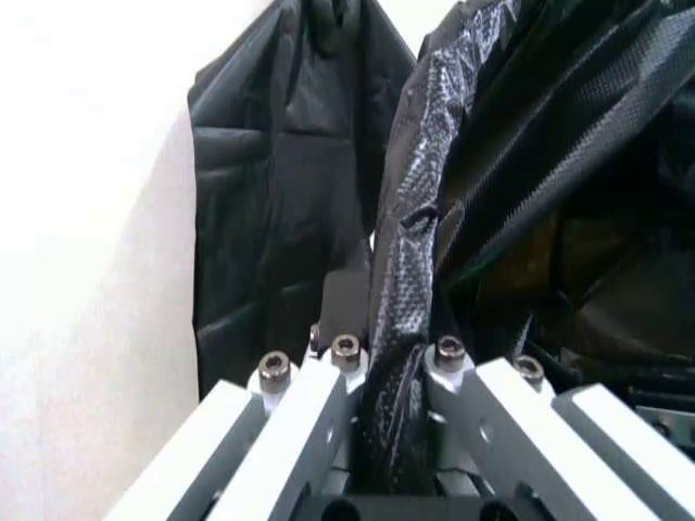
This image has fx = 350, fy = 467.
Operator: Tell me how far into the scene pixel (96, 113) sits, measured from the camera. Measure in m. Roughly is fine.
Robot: Maybe 0.29 m.
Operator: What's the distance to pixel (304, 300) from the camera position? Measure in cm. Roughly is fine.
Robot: Looks like 40 cm.
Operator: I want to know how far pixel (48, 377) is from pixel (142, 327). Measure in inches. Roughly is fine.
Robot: It comes to 3 in.
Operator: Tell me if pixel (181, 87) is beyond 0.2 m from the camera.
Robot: yes
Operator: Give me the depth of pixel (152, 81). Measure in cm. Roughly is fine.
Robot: I'd say 31 cm.
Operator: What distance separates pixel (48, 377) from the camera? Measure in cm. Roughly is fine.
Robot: It's about 31 cm away.
